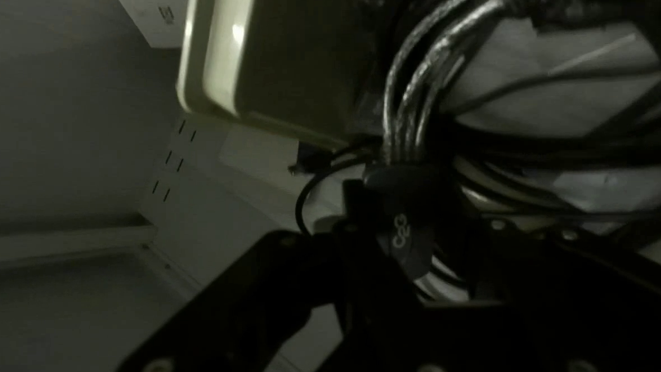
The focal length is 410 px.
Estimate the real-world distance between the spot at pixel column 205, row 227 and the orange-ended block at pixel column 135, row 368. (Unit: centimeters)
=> I can't tell, because I don't see any orange-ended block.
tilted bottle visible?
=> Nope.
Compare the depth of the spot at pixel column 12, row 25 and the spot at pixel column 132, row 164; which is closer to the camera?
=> Pretty sure it's the spot at pixel column 12, row 25.
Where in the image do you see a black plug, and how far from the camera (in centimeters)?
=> column 402, row 238, 15.0 centimeters
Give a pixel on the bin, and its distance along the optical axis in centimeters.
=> column 223, row 52, 15.8 centimeters
